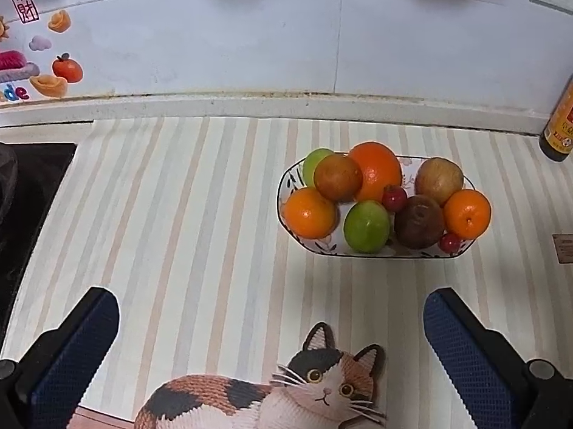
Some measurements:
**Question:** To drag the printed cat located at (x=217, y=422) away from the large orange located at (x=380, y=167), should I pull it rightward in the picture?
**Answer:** no

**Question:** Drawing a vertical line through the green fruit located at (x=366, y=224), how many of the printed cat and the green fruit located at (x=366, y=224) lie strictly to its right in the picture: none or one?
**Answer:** none

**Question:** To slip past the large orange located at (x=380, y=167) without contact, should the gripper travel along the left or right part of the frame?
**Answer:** left

